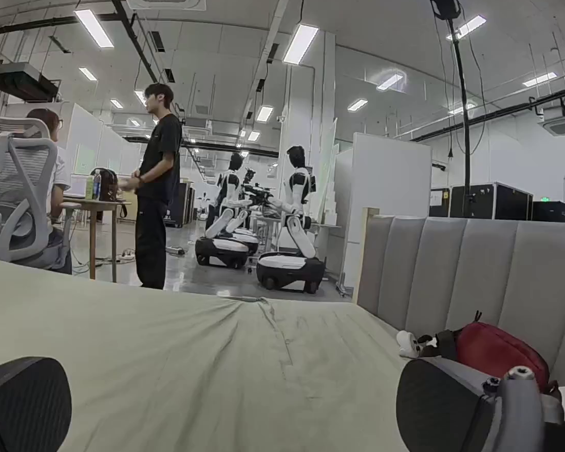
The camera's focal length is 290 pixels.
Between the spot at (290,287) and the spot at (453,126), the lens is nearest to the spot at (290,287).
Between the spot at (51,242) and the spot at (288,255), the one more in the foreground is the spot at (51,242).
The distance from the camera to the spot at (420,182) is 3.18 m.
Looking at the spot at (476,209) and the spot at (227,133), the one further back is the spot at (227,133).
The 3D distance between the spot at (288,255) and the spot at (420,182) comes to 1.75 m.
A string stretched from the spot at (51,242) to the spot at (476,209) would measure 4.54 m.
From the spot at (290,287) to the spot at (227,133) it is 5.82 m.
